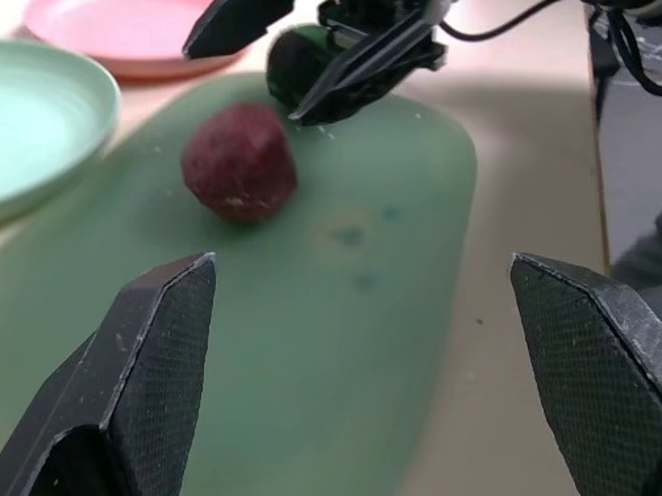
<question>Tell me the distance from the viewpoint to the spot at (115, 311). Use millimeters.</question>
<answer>74 millimeters</answer>
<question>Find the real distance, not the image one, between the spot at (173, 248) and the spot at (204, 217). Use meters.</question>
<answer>0.025 meters</answer>
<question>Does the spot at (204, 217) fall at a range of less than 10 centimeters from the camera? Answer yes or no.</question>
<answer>No</answer>
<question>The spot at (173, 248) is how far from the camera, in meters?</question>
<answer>0.252 meters</answer>
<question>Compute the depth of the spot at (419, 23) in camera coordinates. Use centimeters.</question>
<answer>23.9 centimeters</answer>
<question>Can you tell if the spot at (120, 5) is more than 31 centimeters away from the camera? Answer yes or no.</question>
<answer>Yes</answer>
